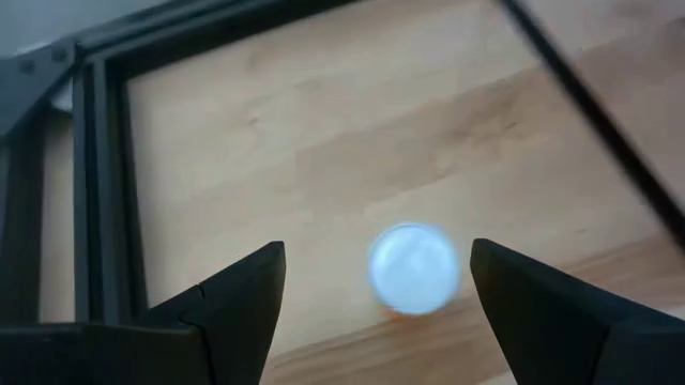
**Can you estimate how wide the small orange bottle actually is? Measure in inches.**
1.0 inches

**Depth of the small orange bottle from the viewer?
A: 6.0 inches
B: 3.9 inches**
B

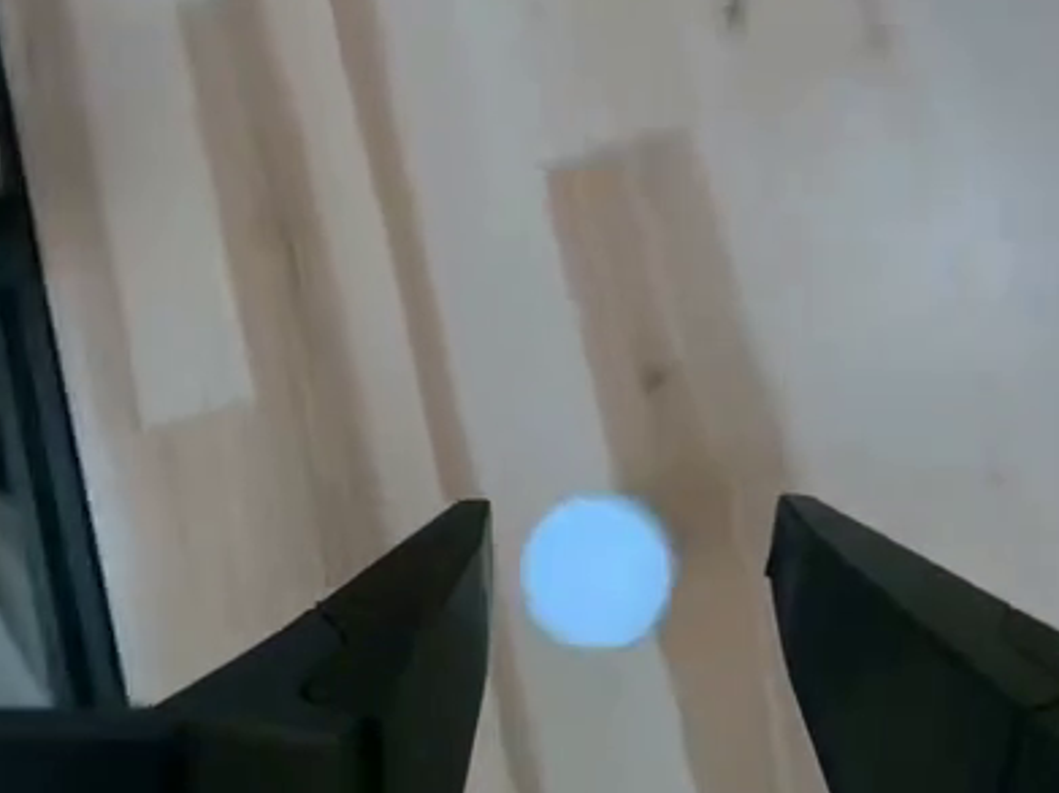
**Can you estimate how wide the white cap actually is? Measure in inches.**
1.1 inches

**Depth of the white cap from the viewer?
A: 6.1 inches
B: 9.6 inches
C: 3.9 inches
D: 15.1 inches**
A

